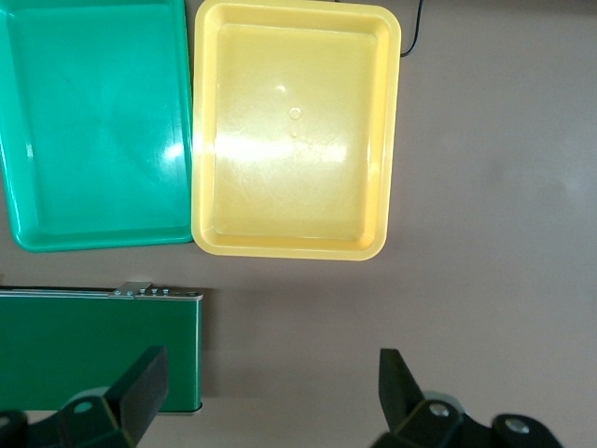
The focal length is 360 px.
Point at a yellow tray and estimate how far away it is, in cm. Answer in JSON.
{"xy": [296, 141], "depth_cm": 50.2}
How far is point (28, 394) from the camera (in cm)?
45.3
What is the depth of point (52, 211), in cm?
49.8
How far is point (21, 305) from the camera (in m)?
0.441
